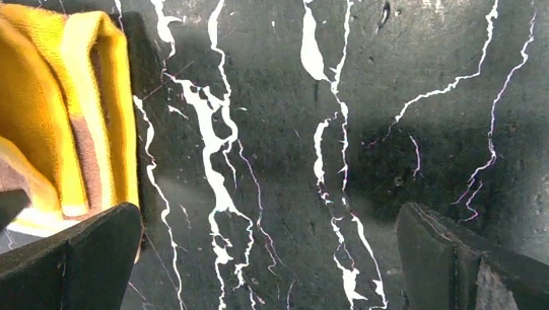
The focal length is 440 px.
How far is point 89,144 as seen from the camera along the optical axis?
0.220 metres

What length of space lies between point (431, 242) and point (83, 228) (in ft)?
0.297

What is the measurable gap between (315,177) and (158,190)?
8.6 centimetres

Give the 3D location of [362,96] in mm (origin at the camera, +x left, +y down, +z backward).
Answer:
(-33, -22, -165)

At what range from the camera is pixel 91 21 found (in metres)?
0.191

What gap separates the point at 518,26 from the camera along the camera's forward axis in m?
0.137

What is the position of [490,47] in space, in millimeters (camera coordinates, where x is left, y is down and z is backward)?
(-71, -35, -141)

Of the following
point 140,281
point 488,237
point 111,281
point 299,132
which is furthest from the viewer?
point 140,281

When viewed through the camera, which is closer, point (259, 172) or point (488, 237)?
point (488, 237)

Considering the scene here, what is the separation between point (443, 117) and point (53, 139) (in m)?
0.184

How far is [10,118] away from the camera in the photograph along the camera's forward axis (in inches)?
8.66

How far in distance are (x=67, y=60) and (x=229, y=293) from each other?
13.3 cm

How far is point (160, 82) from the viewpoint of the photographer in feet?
0.670

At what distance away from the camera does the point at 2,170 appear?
0.242 meters

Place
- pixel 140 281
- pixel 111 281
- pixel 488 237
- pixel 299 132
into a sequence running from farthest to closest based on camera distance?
pixel 140 281
pixel 299 132
pixel 488 237
pixel 111 281

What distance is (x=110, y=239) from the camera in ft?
0.411

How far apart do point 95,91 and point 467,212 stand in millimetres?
164

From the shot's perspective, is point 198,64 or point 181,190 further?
point 181,190

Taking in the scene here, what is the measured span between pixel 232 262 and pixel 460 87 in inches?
5.17

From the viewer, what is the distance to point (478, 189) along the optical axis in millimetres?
155

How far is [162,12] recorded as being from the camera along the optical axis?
19.4 centimetres

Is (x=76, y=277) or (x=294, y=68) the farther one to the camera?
(x=294, y=68)

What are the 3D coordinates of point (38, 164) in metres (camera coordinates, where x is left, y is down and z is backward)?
(0.121, 0.005, -0.228)
